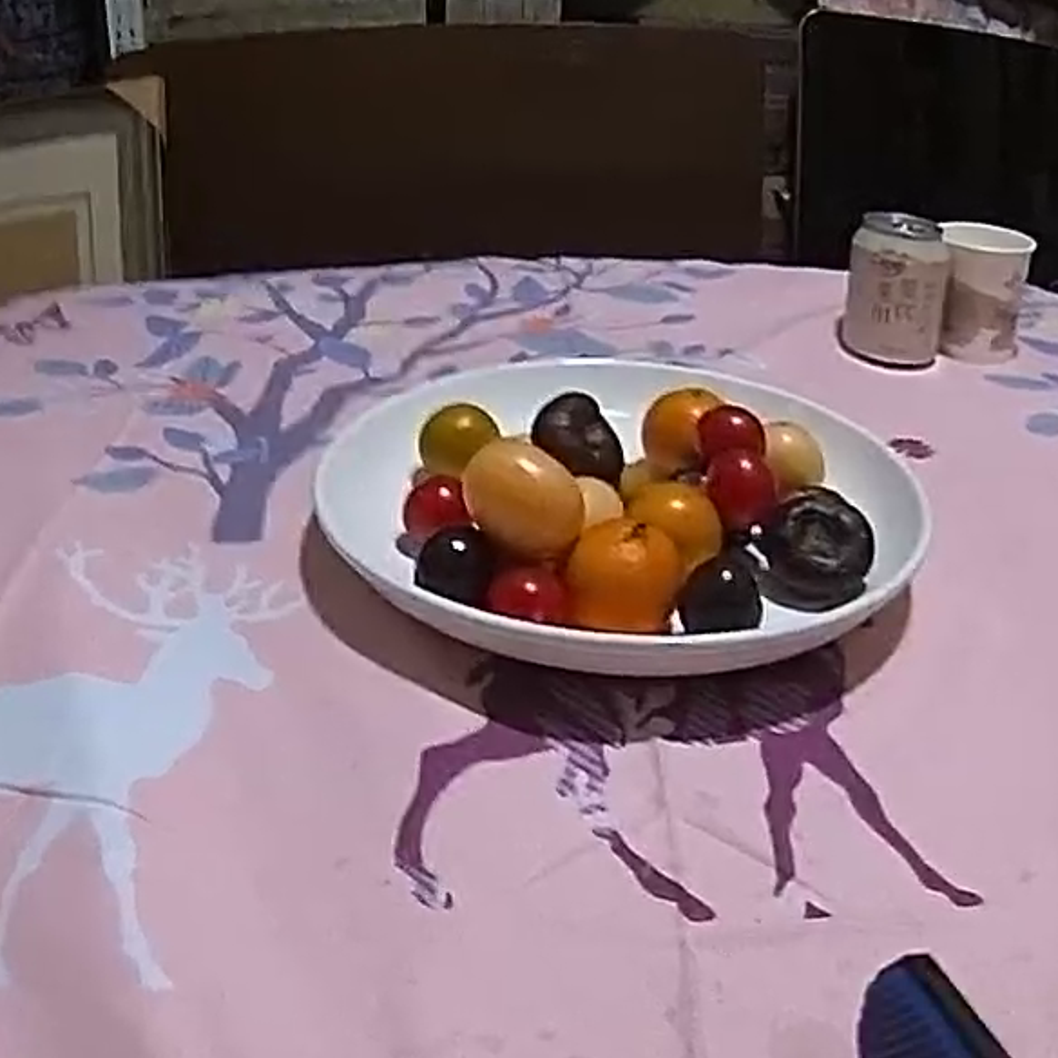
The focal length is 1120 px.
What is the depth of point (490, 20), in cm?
136.7
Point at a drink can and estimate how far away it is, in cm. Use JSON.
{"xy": [897, 288], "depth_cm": 62.3}
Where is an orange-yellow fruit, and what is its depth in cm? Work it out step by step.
Pixel: (515, 484)
Edge pixels: (473, 455), (571, 542)
Apparent size = √((571 - 473)² + (542 - 455)²) = 131 px
Real size ≈ 4.6 cm
Distance from the camera = focal length × real size / apparent size = 1120 × 4.6 / 131 = 39.3 cm
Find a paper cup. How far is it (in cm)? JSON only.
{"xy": [988, 256], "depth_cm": 61.4}
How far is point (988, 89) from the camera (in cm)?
122.0
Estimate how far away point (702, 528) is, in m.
0.416
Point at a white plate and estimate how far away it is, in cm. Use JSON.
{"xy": [365, 477], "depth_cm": 48.7}
